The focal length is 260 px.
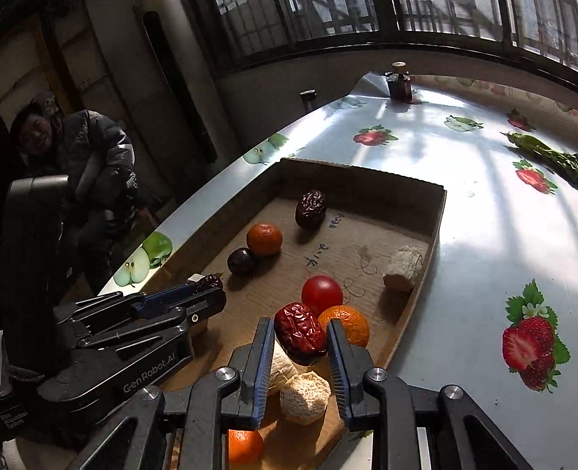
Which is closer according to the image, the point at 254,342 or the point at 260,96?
the point at 254,342

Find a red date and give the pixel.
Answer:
(300, 332)

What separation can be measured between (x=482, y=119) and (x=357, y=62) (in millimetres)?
972

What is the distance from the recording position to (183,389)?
7.0cm

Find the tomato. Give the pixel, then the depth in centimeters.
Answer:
(322, 294), 16.8 centimeters

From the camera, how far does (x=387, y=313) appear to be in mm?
171

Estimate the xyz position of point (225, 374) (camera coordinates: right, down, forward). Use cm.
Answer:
(-2.2, 4.6, 7.5)

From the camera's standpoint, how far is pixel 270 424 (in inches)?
5.23

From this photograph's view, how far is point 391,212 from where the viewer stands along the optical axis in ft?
0.80

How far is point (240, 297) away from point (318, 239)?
90mm

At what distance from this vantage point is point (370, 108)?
496 millimetres

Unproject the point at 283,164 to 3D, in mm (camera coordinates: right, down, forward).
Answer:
(-7, -89, 312)

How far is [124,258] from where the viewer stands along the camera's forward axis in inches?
34.98

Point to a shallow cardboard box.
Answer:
(434, 221)

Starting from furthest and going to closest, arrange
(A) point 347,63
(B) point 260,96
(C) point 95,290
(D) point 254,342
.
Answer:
(B) point 260,96 → (A) point 347,63 → (C) point 95,290 → (D) point 254,342

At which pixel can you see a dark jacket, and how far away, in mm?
[89, 154], 788 mm

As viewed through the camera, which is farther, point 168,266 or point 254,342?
point 168,266

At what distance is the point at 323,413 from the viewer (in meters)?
0.12

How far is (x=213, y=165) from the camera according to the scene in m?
1.89

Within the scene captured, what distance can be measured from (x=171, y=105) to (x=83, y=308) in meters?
1.91
